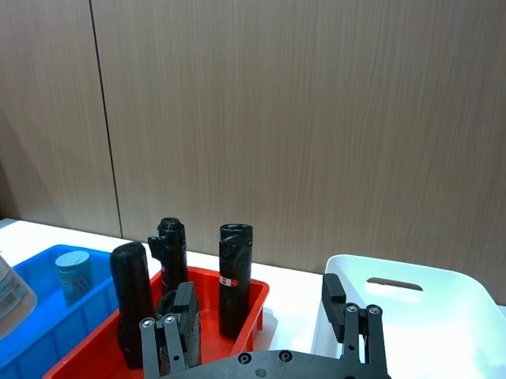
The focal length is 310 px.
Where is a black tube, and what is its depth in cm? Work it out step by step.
Pixel: (236, 242)
Edge pixels: (220, 281), (249, 281)
Size in pixels = 249 - 220 = 29 px
Actual size: about 4.1 cm
Distance = focal length * actual size / size in pixels = 310 * 4.1 / 29 = 43.8 cm
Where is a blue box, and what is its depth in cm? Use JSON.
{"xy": [55, 327], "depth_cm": 37.9}
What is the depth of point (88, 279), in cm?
50.4
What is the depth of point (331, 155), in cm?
54.2
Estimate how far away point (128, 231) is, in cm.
73.3
